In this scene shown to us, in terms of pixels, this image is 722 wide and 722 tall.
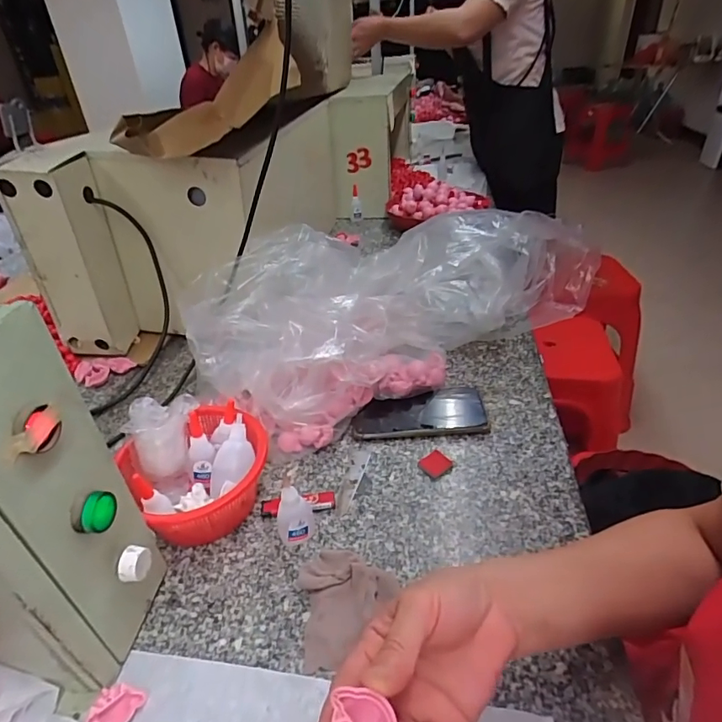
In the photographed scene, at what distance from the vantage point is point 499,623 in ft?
0.895

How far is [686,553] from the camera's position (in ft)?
1.095

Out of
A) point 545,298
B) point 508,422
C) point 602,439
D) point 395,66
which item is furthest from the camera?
point 395,66

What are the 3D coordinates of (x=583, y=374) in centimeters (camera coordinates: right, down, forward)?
(71.6, 4.5, 154.0)

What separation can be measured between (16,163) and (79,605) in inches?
21.02

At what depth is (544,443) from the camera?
552 mm

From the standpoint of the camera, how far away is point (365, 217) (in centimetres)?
122.2

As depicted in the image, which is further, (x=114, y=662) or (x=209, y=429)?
(x=209, y=429)

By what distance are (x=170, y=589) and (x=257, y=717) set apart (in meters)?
0.140

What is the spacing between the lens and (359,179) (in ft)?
3.845

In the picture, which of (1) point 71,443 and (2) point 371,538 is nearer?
(1) point 71,443

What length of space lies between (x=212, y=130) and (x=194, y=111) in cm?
4.4

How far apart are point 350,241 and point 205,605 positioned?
824 mm

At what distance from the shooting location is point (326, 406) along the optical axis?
556 mm

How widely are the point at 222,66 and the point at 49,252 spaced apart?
2242 mm

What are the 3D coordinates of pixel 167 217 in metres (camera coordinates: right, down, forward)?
(-0.273, -0.203, 0.677)

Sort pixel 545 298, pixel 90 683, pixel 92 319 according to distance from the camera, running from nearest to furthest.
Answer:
pixel 90 683
pixel 92 319
pixel 545 298

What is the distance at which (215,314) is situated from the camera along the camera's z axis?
54.9cm

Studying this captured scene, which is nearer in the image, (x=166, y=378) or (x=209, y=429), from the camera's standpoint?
(x=209, y=429)

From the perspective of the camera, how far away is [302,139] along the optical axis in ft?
3.425

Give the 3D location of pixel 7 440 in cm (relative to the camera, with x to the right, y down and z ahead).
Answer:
(-19.7, 4.4, 26.6)

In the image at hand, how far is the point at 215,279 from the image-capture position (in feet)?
1.811

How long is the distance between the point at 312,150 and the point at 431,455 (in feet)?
2.666
